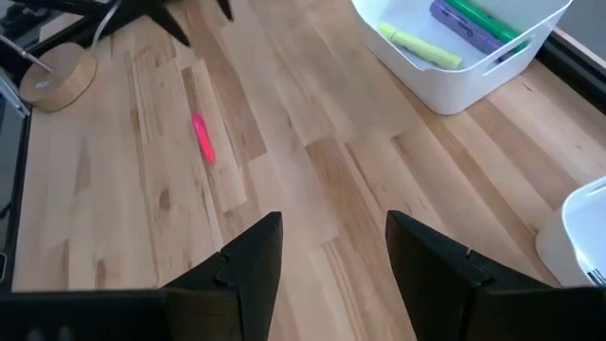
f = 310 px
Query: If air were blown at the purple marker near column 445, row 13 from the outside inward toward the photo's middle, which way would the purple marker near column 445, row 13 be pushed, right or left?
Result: Left.
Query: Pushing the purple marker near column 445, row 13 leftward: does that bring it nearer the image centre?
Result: Yes.
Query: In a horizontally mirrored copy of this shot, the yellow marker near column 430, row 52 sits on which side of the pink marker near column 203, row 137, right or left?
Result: Left.
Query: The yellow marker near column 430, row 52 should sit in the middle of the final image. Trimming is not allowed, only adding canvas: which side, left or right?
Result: Right.
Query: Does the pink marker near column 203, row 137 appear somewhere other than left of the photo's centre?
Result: No.
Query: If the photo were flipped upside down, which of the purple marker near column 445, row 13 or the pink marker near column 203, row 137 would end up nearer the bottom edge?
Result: The purple marker.
